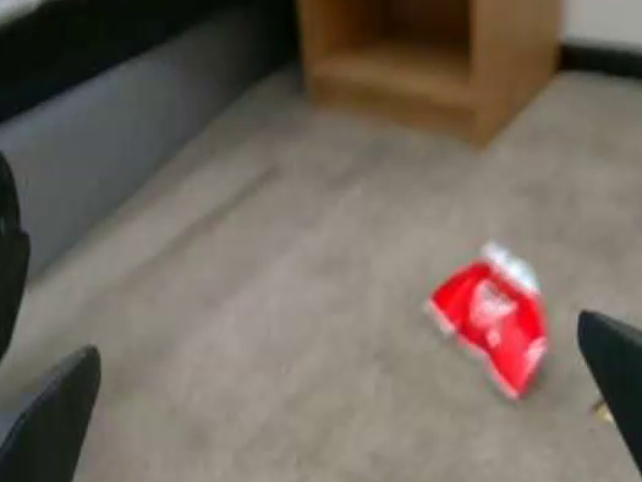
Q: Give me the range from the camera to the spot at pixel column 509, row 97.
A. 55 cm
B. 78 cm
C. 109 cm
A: C
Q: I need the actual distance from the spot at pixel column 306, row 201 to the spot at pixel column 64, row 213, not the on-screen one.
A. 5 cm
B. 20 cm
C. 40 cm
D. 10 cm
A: C
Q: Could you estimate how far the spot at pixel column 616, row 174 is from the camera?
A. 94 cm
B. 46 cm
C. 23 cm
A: A
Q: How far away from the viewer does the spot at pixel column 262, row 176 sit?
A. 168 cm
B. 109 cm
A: B
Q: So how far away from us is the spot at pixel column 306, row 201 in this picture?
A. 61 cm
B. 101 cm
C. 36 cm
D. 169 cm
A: B
